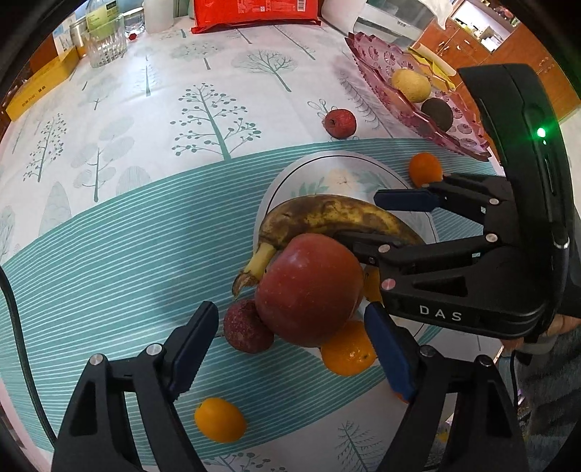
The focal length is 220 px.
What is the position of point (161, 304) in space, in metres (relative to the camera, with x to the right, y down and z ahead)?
(-0.091, 0.041, 0.137)

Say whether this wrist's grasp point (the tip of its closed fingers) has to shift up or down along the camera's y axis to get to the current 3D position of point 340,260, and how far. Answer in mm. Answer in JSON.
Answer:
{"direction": "up", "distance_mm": 28}

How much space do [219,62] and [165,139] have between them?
0.157 m

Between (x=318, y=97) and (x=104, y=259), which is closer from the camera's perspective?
(x=104, y=259)

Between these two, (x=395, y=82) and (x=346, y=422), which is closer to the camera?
(x=346, y=422)

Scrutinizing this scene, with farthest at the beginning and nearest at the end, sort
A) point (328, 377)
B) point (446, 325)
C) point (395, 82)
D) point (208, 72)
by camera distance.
point (395, 82) → point (208, 72) → point (328, 377) → point (446, 325)

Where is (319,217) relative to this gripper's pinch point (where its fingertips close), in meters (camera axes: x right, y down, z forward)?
(0.021, -0.054, 0.020)

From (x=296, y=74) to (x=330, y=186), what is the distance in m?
0.185

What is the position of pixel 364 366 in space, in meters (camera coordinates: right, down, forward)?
(0.051, 0.082, 0.130)

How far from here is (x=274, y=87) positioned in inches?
8.63

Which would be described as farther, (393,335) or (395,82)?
(395,82)

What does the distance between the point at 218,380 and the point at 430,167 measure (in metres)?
0.284

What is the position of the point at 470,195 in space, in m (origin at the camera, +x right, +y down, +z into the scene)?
(0.121, -0.034, 0.110)

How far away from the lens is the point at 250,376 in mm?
139

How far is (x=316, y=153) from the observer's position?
0.665 ft

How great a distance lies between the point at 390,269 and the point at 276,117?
188 mm

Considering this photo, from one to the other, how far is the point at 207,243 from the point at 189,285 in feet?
0.111

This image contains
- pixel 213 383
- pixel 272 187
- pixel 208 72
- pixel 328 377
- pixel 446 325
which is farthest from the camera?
pixel 208 72

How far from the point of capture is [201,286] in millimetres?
148

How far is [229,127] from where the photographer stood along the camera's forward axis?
7.40 inches

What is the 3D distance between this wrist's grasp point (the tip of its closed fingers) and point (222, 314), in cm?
5.1

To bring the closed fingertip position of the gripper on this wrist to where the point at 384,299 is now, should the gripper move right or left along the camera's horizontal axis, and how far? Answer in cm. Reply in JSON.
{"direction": "right", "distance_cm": 4.5}

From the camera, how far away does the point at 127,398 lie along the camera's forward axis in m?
0.107

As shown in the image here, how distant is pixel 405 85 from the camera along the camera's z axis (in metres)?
0.241

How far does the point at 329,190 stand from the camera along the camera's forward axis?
0.637 ft

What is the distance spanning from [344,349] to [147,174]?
0.674ft

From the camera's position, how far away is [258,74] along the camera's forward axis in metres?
0.221
